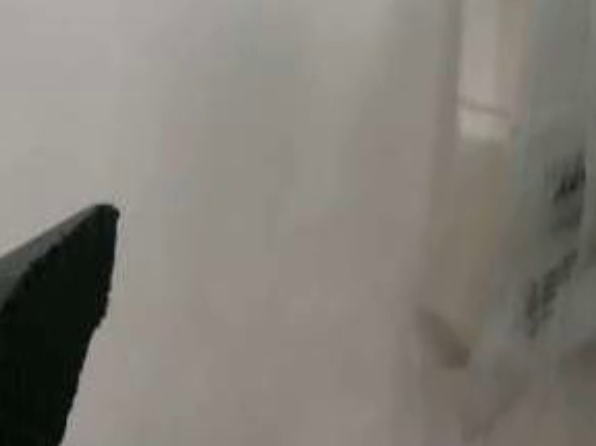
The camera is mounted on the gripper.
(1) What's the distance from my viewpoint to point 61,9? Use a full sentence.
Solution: The distance from the camera to point 61,9 comes out to 42.6cm.
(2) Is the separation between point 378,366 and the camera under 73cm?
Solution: yes
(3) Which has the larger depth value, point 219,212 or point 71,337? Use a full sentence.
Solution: Out of point 219,212 and point 71,337, the one further from the camera is point 219,212.
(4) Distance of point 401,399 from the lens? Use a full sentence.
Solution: The depth of point 401,399 is 52.8cm.
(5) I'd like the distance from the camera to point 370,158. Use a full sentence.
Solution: From the lens, point 370,158 is about 46.4cm away.
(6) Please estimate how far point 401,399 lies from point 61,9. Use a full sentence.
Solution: The real-world distance between point 401,399 and point 61,9 is approximately 32.6cm.
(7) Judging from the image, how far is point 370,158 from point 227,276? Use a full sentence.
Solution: A straight line from point 370,158 to point 227,276 would be 12.2cm long.
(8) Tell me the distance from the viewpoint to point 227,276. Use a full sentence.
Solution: Point 227,276 has a depth from the camera of 48.9cm.
